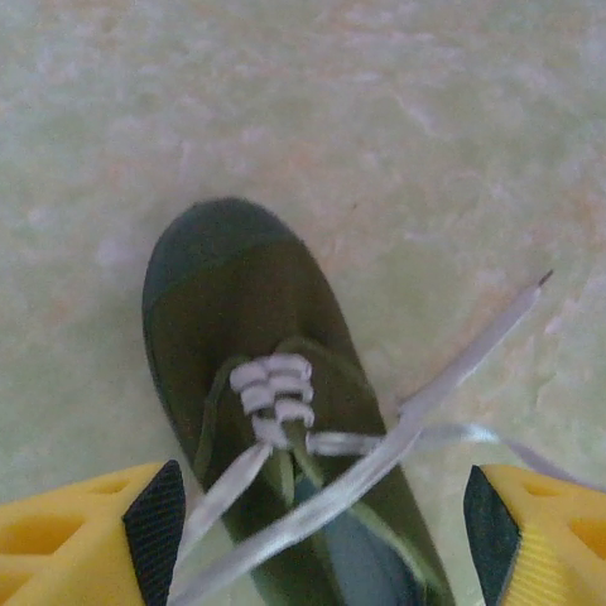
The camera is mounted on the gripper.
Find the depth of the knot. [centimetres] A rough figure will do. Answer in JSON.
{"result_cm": 21}
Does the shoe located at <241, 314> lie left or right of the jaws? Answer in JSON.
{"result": "left"}
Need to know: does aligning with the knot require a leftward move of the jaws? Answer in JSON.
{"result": true}
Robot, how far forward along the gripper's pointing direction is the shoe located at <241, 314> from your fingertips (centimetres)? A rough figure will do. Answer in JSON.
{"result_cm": 14}
